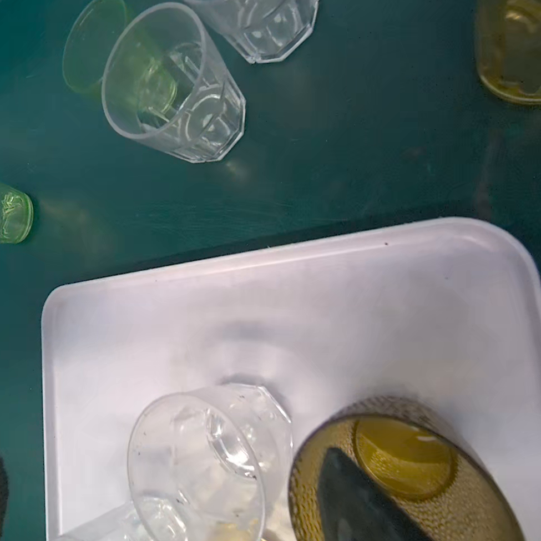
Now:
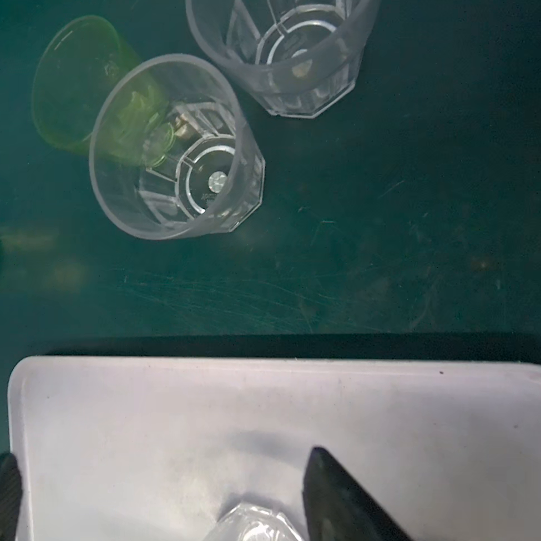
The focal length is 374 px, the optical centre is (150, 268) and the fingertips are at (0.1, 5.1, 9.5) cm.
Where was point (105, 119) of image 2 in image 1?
[114, 62]
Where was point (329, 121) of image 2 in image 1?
[294, 62]
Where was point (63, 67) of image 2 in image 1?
[87, 40]
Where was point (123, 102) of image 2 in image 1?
[128, 50]
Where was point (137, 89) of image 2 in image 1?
[139, 41]
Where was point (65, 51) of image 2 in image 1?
[88, 27]
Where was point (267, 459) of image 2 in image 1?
[250, 343]
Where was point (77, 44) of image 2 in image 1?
[98, 22]
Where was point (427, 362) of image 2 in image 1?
[373, 231]
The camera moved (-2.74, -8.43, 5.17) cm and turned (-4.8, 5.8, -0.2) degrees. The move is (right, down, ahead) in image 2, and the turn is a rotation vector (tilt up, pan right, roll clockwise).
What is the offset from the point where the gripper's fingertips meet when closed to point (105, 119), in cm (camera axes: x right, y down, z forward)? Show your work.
Same point in image 1: (114, 62)
Lens distortion: small, but non-square pixels can throw off triangulation
Depth by eye ≈ 19.9 cm
Right of the camera ≈ -2.4 cm
Down from the camera ≈ -7.4 cm
From the fingertips = (right, down, depth) − fingertips = (-2.4, -7.4, 19.9) − (0.1, 5.1, 9.5) = (-2.5, -12.5, 10.4) cm
Between the fingers? no
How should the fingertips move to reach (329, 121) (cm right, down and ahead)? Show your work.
Same point in image 1: (294, 62)
Lens distortion: small, but non-square pixels can throw off triangulation
Depth by eye ≈ 22.4 cm
Right of the camera ≈ 10.8 cm
Down from the camera ≈ -8.2 cm
From the fingertips = (right, down, depth) − fingertips = (10.8, -8.2, 22.4) − (0.1, 5.1, 9.5) = (10.7, -13.3, 12.9) cm
Between the fingers? no
